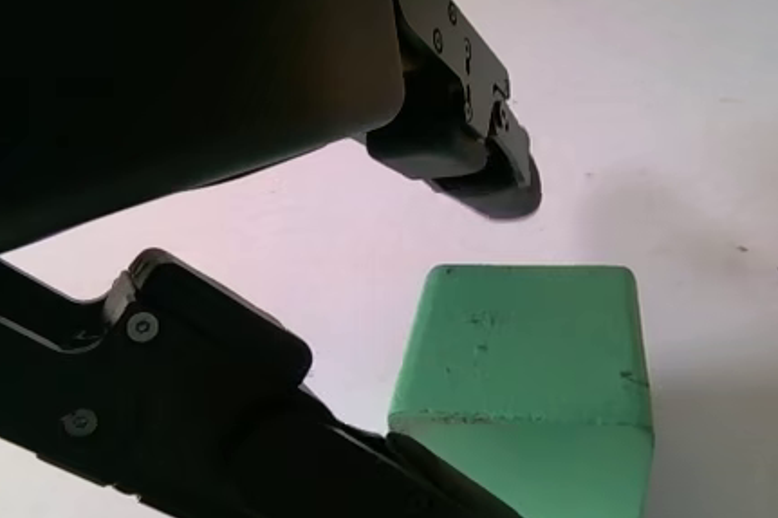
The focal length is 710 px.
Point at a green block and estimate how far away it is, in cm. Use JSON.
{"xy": [522, 387], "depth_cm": 13.1}
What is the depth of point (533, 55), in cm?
38.2
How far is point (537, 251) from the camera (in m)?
0.25
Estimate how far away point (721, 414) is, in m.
0.18
